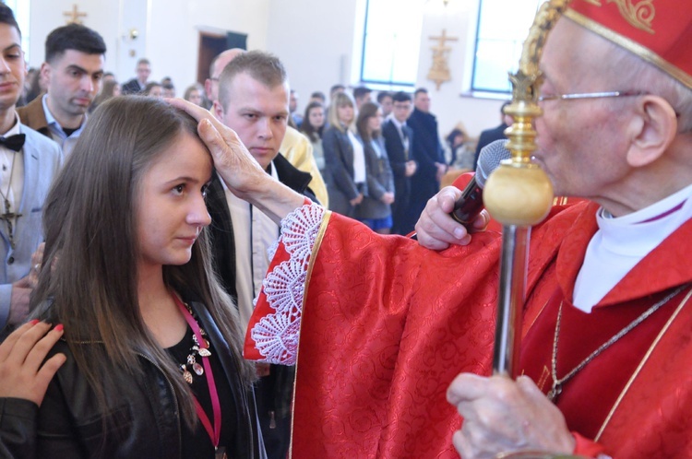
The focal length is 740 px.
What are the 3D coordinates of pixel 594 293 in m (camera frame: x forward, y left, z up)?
(1.41, -0.47, -0.12)

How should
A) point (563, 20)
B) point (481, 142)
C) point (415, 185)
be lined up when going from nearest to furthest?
point (563, 20), point (481, 142), point (415, 185)

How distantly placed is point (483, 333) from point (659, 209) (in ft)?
1.53

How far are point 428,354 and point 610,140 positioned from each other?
1.92 ft

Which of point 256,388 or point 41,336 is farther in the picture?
point 256,388

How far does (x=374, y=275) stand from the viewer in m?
1.70

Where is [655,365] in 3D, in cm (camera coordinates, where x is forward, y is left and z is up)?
(124, -52, -23)

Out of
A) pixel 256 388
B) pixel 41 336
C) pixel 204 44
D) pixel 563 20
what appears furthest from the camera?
pixel 204 44

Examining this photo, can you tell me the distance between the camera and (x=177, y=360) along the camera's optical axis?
5.94 feet

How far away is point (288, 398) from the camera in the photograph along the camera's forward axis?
266 cm

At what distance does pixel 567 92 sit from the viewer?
4.01ft

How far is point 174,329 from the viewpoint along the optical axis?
74.3 inches

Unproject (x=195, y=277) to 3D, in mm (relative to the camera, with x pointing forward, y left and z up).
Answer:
(2023, 412, -132)

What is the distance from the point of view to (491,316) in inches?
62.6

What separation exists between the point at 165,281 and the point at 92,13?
12701 mm

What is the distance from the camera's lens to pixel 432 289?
1612 mm

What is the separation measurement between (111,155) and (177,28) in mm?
13087

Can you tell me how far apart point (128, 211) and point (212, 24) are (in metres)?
14.0

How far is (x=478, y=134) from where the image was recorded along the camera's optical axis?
1440cm

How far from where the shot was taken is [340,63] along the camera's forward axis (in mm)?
15719

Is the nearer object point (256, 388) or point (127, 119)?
point (127, 119)

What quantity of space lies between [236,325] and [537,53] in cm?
132
